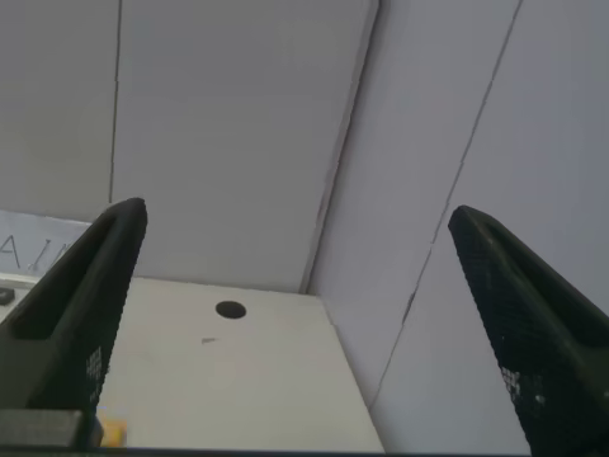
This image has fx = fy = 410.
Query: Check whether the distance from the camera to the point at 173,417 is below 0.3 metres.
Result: No
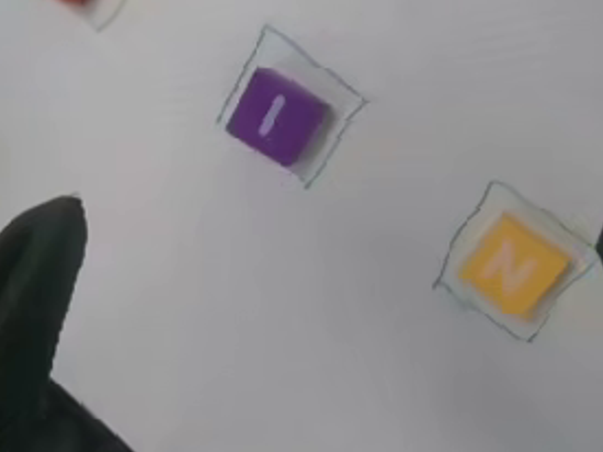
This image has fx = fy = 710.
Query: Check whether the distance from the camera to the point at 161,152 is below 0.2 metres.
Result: No
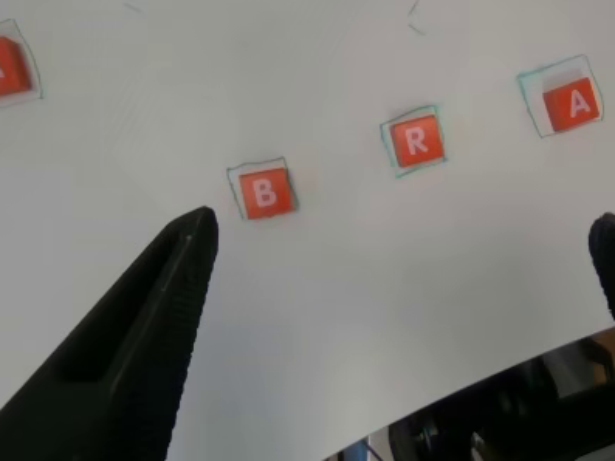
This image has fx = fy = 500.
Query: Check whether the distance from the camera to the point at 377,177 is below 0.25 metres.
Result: No
